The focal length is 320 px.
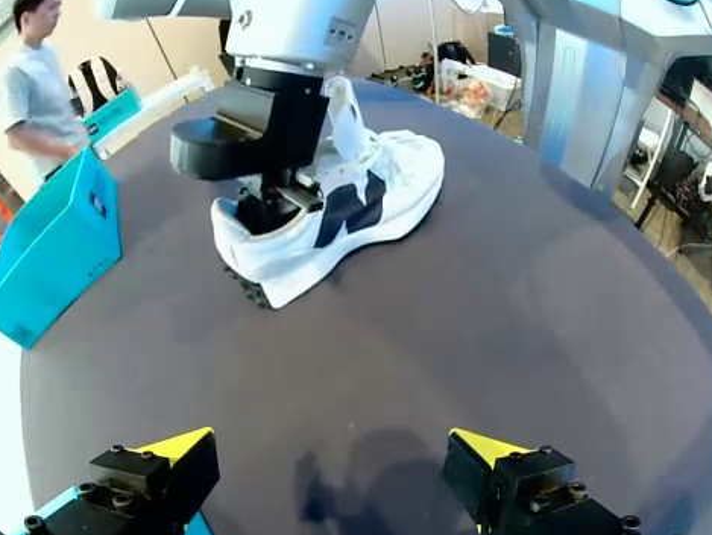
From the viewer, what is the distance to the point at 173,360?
308 millimetres

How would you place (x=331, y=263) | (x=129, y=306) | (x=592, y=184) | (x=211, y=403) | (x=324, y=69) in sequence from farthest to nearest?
(x=592, y=184) → (x=129, y=306) → (x=331, y=263) → (x=211, y=403) → (x=324, y=69)

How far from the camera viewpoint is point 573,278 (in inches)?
11.97

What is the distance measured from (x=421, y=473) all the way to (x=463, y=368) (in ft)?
0.327

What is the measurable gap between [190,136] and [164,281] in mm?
270

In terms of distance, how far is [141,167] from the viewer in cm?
64.1

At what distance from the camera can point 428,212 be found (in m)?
0.387

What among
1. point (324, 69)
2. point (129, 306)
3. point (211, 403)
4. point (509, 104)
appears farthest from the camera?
point (509, 104)

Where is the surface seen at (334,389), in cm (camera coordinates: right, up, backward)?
(-1.8, -10.8, -27.0)

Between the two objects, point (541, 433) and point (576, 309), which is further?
point (576, 309)

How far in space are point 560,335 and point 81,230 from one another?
0.647 metres

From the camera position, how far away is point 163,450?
0.072 m

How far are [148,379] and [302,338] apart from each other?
195mm

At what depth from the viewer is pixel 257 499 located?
0.700 ft

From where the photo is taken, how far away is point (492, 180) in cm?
41.2

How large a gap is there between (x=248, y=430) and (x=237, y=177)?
218mm

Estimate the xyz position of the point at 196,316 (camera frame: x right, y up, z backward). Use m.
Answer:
(-0.186, -0.054, -0.340)

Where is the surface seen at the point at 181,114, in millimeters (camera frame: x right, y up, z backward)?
(-529, 502, -823)

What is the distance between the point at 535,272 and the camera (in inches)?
12.41

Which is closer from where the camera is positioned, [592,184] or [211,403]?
[211,403]

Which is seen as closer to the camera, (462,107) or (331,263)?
(331,263)

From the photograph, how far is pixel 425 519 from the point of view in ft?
0.629

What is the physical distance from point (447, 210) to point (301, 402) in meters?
0.277
